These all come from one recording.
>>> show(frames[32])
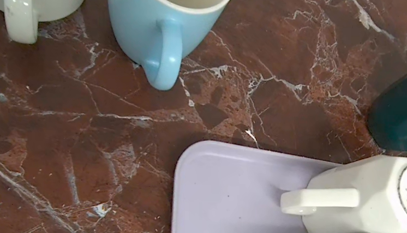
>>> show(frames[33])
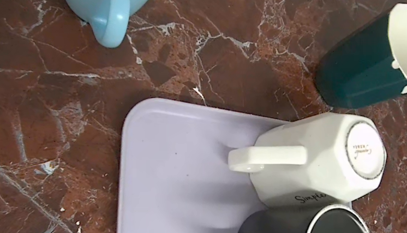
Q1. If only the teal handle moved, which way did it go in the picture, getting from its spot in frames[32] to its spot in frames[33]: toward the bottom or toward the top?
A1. Toward the top

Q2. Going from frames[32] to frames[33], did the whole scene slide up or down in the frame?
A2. Up

